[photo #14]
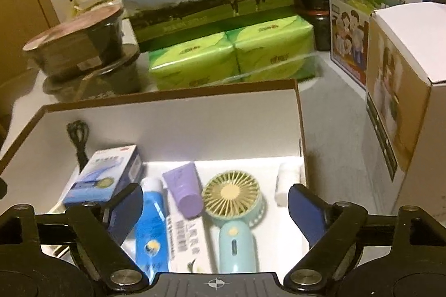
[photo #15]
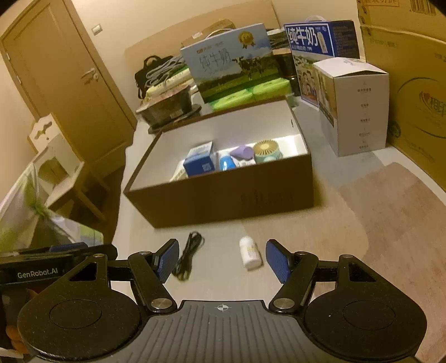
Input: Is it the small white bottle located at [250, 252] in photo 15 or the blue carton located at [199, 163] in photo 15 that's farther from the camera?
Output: blue carton
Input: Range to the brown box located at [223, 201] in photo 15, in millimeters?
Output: 356
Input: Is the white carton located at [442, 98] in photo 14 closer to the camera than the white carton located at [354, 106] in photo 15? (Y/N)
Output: Y
